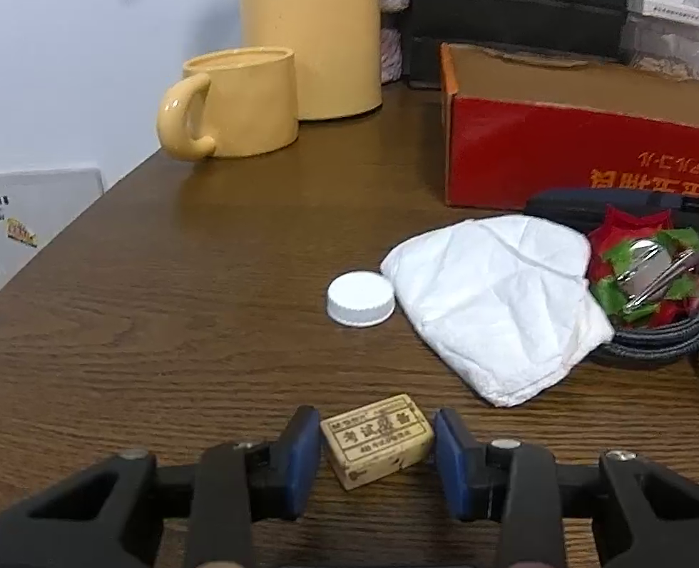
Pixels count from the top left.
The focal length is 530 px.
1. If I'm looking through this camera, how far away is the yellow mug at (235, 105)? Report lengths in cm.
39.7 cm
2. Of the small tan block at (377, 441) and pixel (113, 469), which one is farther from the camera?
The small tan block at (377, 441)
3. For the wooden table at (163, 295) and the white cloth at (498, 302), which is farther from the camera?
The wooden table
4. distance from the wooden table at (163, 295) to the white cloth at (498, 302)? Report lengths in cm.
16.4 cm
